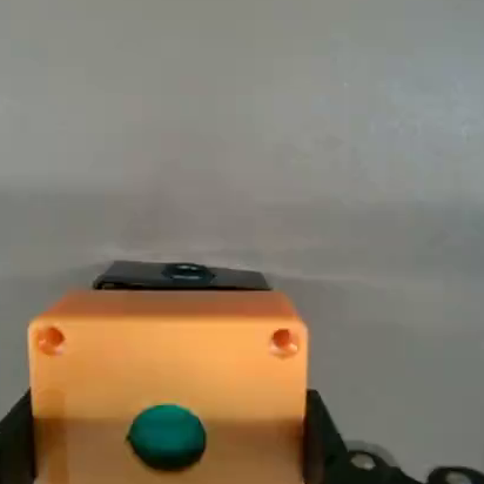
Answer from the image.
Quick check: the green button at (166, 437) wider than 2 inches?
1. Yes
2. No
2.
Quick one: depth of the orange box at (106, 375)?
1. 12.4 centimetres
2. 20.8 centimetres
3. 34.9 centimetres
1.
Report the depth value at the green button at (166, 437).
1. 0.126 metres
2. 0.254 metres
1.
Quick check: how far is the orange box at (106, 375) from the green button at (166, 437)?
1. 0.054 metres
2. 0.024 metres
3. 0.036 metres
2.
